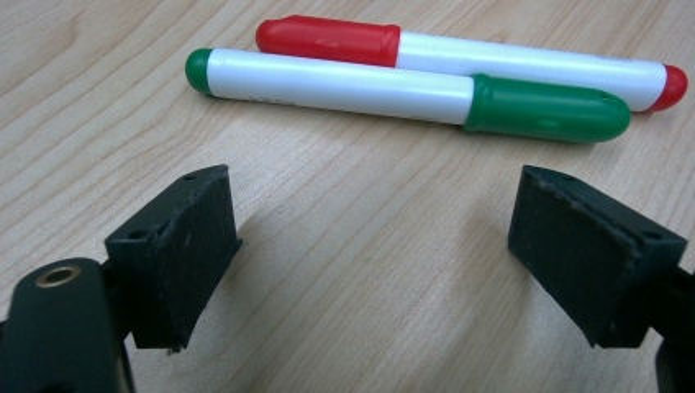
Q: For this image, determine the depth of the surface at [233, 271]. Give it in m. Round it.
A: 0.10 m
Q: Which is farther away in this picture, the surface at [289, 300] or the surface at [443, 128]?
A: the surface at [443, 128]
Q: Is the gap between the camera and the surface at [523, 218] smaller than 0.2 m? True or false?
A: true
